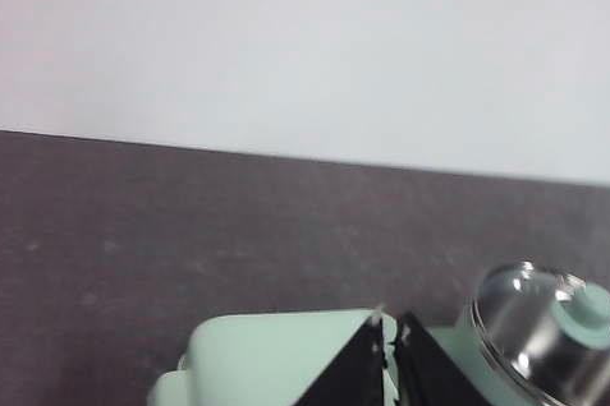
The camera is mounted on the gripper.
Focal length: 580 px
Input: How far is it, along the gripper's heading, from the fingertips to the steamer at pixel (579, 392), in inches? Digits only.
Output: 8.9
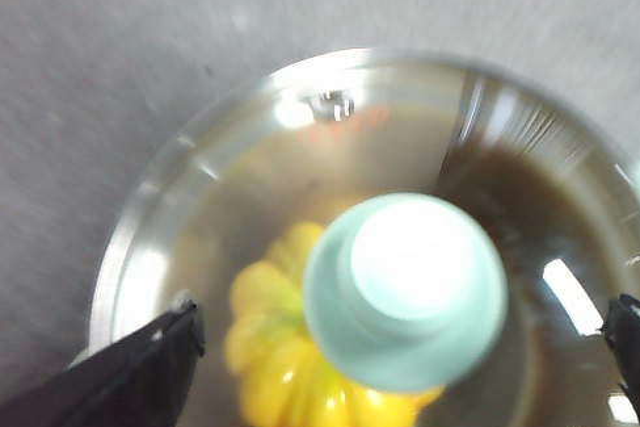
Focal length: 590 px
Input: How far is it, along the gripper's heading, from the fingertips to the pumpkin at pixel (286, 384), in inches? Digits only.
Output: 1.9
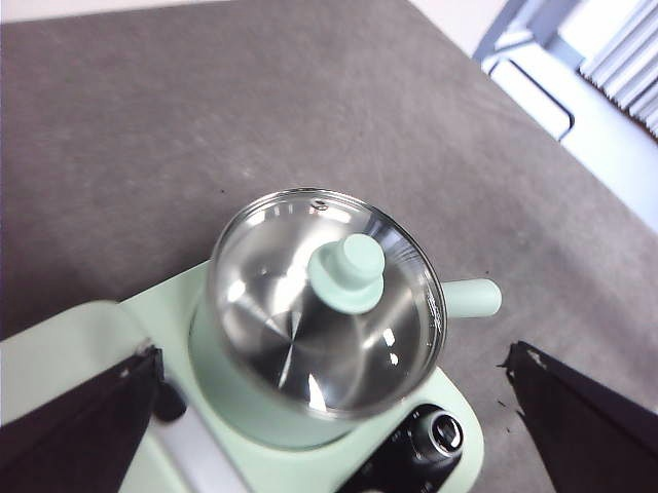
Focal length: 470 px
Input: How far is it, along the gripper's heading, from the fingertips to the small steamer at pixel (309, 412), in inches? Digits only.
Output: 3.8
